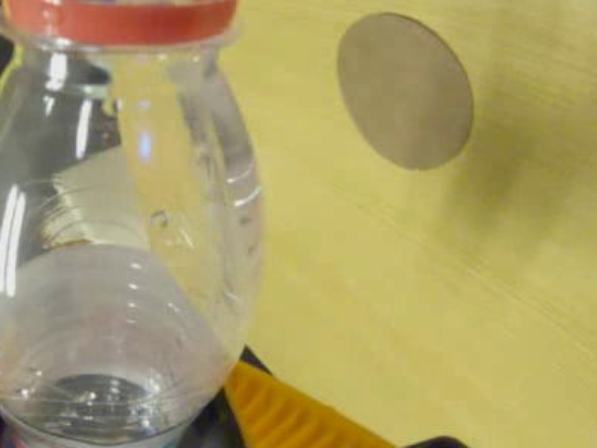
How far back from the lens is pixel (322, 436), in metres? It's roughly 0.107 metres from the lens.
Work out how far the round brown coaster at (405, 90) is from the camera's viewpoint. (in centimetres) I'd say 27.4 centimetres.
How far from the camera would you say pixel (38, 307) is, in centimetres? It's about 7.6 centimetres away.
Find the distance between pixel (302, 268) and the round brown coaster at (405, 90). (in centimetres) Somewhere around 25.1 centimetres.
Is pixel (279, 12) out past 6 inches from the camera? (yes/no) Yes.
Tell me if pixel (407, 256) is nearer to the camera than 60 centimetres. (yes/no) Yes.
